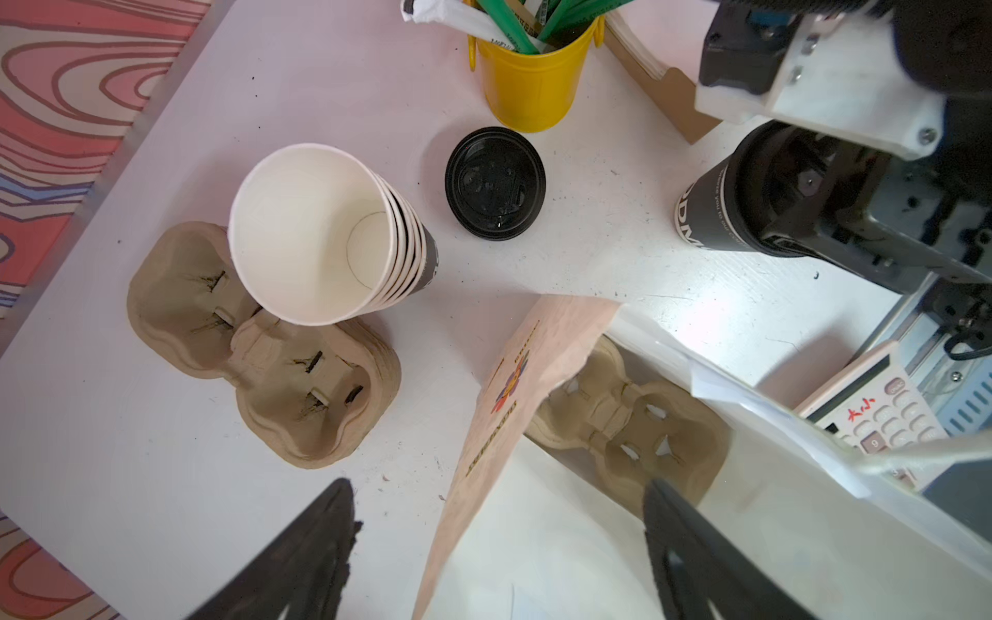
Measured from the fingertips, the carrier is twenty-seven centimetres away.
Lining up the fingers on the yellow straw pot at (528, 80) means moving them two centimetres right and eleven centimetres up.
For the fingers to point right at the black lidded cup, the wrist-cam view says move up.
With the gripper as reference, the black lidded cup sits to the right.
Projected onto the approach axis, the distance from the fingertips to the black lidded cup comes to twenty centimetres.
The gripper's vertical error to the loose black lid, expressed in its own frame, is four centimetres up.
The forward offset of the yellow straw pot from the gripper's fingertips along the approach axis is twenty-five centimetres.
